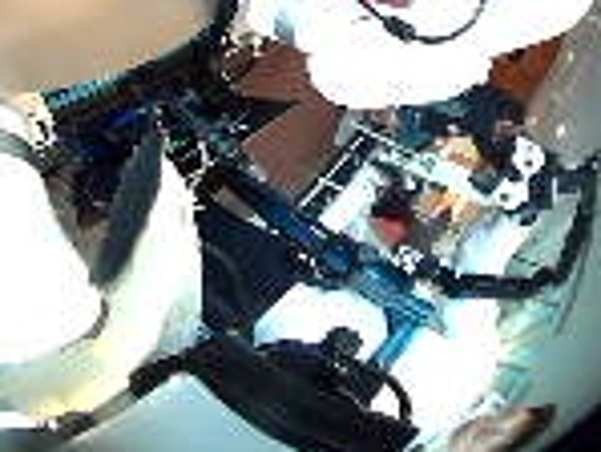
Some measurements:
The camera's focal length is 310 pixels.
(1) Of the two, the point at (320,115) and the point at (312,90), which is closest to the camera?
Solution: the point at (312,90)
(2) What is the distance between the camera and the point at (22,66)? No need to be exact.
Solution: 216 millimetres
(3) If I'm looking through this camera, how far away is the point at (324,70)? No need to be exact.
Solution: 350 millimetres
(4) At what distance from the camera does the point at (336,240) appear? No need to be exact.
Solution: 877 millimetres
(5) what's the real distance the point at (336,240) to the point at (324,70)
No need to be exact.
Solution: 573 millimetres
